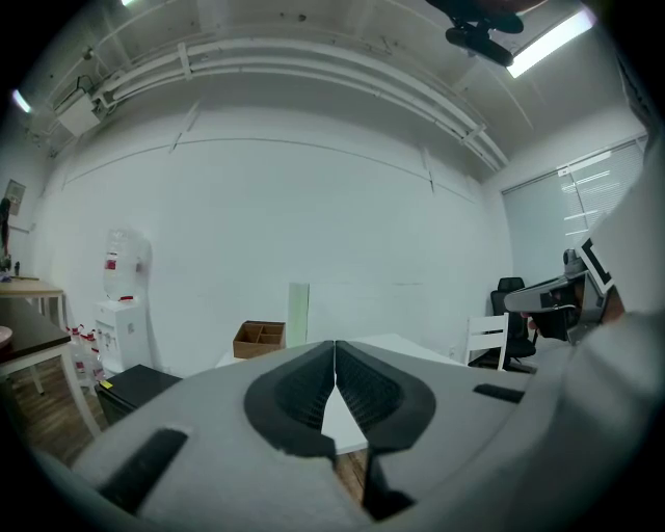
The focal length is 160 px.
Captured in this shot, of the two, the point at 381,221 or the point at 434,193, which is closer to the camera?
the point at 381,221

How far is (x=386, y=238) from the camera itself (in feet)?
3.77

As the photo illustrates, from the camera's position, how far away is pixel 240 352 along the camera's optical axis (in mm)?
513

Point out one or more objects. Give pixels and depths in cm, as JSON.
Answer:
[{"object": "wooden box", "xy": [258, 338], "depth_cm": 60.4}]

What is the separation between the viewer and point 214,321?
31.25 inches

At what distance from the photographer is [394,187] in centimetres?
123.1

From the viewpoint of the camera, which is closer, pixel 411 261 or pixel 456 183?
pixel 411 261

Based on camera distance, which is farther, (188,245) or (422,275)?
(422,275)

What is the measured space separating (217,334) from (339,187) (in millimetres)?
1286

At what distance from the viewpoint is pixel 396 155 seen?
4.253 feet

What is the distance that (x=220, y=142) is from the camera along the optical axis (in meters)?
0.88

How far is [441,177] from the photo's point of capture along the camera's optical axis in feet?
4.77

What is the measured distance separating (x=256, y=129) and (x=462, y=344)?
9.462 feet

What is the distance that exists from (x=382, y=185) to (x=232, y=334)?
155.0 cm

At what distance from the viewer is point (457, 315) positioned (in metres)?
1.32

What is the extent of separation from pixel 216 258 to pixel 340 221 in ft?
2.75

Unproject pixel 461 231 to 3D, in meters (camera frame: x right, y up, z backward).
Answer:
(1.451, 0.376, -1.450)

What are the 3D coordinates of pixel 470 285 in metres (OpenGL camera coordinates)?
(1.537, -0.231, -1.416)
